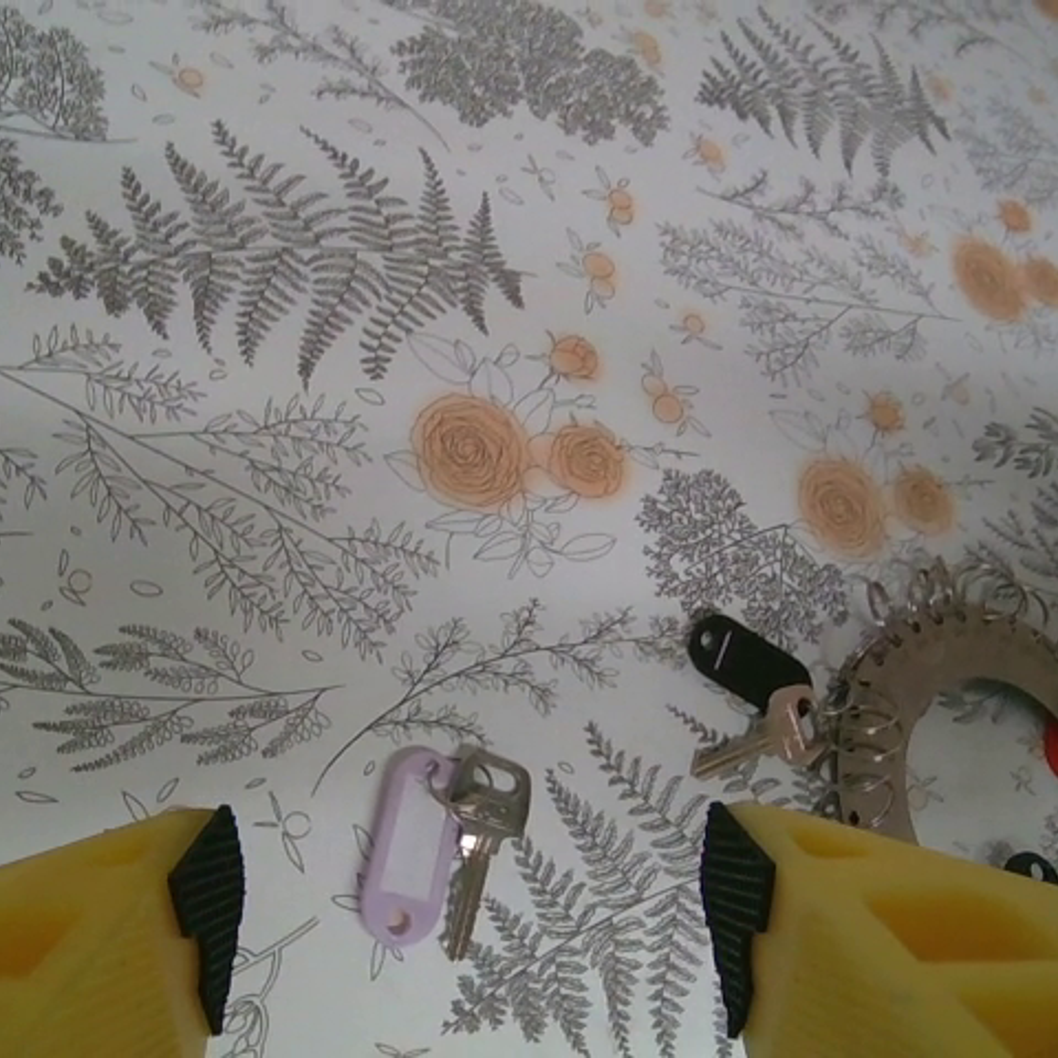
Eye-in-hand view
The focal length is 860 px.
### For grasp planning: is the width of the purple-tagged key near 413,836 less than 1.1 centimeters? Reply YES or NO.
NO

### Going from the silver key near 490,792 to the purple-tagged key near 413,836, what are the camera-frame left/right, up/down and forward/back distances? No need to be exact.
left by 2 centimeters, down by 1 centimeter, back by 1 centimeter

